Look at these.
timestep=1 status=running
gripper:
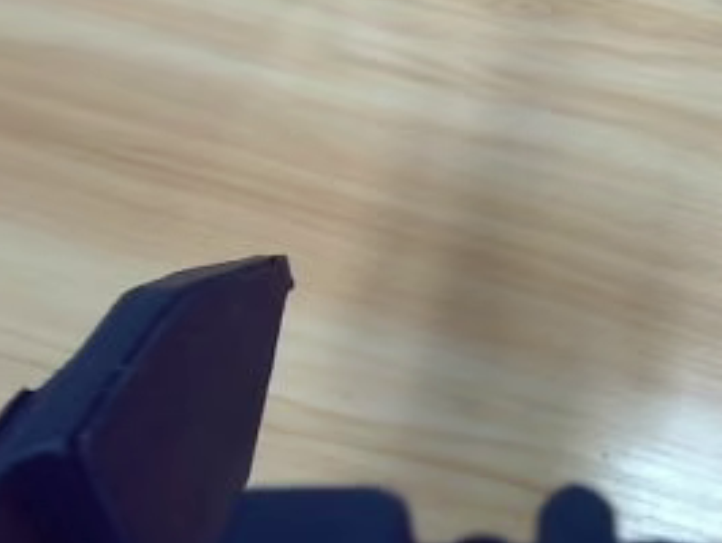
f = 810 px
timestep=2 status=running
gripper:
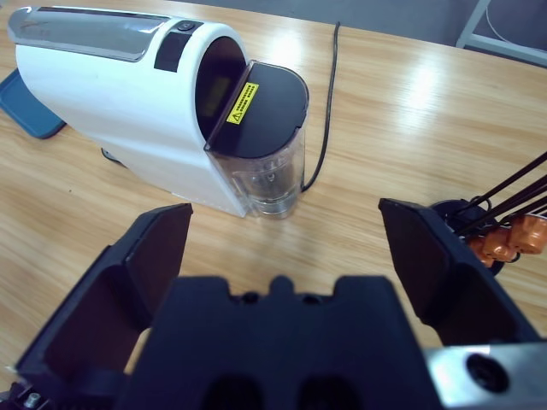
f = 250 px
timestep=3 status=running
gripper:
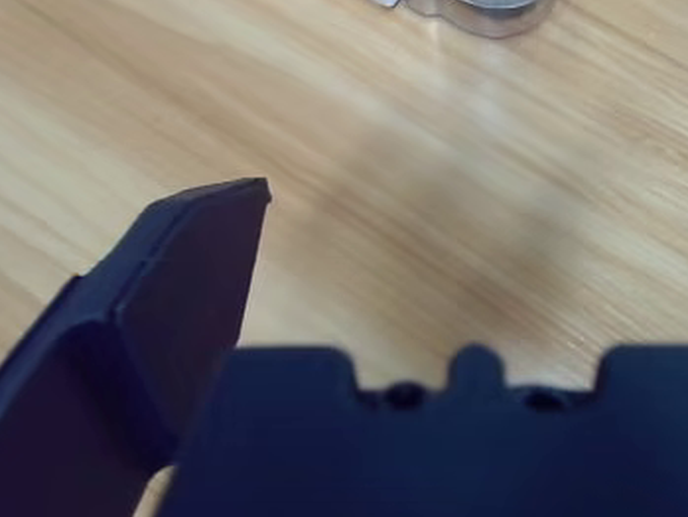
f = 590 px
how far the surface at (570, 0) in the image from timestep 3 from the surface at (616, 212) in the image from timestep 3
Roughly 11.0cm.
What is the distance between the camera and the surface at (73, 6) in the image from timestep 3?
31.7cm or so.
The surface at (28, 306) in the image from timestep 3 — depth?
Somewhere near 29.4cm.
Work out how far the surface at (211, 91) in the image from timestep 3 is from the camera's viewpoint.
Its depth is about 29.5cm.
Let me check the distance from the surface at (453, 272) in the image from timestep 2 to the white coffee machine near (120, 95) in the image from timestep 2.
Somewhere around 24.5cm.
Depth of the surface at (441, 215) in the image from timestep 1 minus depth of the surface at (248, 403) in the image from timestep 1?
21.4cm behind.
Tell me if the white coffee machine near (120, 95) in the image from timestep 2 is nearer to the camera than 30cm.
Yes.
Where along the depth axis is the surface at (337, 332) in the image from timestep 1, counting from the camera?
Around 33.0cm.
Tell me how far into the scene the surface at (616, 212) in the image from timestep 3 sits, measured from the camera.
Roughly 24.8cm from the viewpoint.
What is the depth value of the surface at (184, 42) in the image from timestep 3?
That's 30.2cm.
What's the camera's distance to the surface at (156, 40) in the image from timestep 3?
It's roughly 30.5cm from the lens.
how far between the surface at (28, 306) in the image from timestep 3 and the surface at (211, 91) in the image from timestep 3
Approximately 12.4cm.
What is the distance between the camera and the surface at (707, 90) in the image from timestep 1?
The depth is 30.6cm.
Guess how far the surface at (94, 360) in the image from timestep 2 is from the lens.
6.4cm, roughly.
